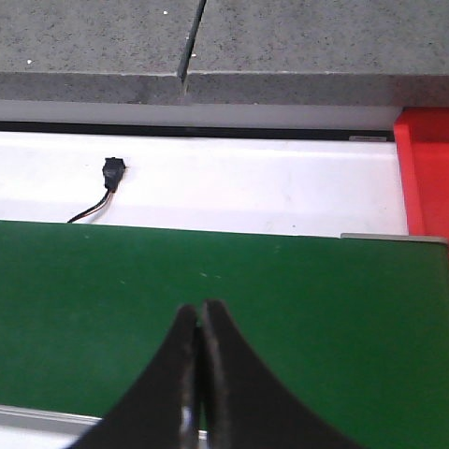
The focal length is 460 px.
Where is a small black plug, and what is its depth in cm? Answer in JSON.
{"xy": [115, 167], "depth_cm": 50.5}
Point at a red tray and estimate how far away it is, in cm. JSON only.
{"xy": [447, 147], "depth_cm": 48.4}
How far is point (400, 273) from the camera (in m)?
0.334
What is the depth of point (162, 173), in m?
0.510
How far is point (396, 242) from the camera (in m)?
0.348
